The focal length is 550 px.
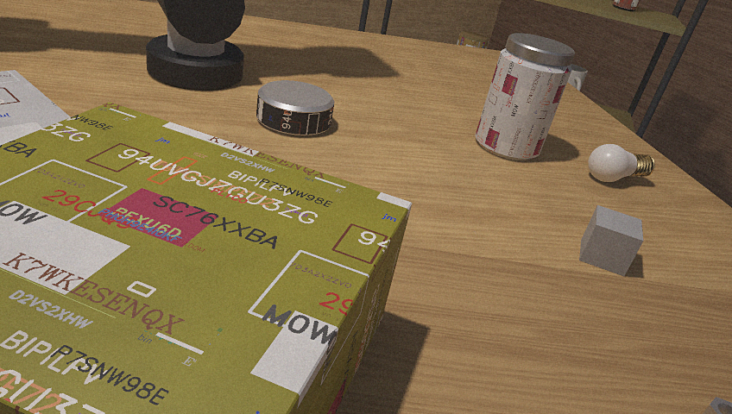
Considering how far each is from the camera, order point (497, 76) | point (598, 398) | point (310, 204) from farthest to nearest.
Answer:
1. point (497, 76)
2. point (598, 398)
3. point (310, 204)

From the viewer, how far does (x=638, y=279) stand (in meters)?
0.476

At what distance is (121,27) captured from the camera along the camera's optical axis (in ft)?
2.639

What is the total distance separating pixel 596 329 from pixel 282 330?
28.2cm

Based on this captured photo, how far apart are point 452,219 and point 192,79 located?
354 mm

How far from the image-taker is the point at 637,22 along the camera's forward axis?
3.791 feet

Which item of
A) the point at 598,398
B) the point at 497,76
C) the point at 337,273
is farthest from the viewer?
the point at 497,76

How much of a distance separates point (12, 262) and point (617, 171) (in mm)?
582

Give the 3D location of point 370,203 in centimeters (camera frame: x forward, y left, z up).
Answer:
(31.6, -0.3, 0.2)

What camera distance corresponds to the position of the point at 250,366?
0.665 feet

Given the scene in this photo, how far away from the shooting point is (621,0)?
1218 millimetres

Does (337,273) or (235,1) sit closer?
(337,273)

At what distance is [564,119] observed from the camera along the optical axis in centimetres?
80.8

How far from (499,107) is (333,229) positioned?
0.397 m

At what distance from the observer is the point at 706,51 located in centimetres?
241.6

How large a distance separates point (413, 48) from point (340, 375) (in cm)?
81.2

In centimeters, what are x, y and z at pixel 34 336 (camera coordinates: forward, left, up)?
(19.7, 11.9, -4.7)

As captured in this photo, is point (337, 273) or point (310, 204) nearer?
point (337, 273)

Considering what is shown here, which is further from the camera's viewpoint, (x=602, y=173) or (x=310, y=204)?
(x=602, y=173)

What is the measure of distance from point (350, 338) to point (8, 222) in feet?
0.542

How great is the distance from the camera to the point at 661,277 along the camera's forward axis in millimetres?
488

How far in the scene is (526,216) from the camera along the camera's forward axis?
1.768 ft

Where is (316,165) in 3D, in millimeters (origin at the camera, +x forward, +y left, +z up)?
(551, 50, 42)
